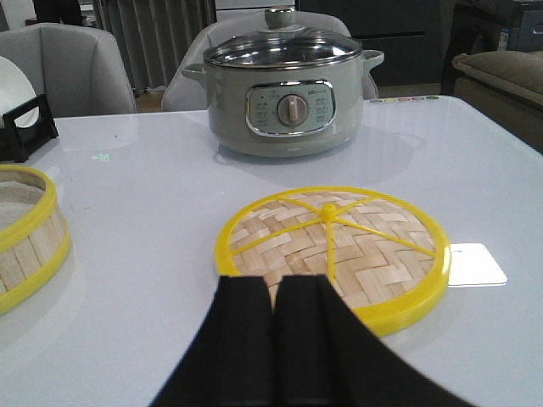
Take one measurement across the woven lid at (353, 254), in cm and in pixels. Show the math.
Real size ≈ 21.5 cm
Opposite edges: (237, 214), (445, 286)
Apparent size = √((445 − 237)² + (286 − 214)²) = 220 px
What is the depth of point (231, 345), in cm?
8.1
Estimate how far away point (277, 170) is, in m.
0.597
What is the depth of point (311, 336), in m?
0.087
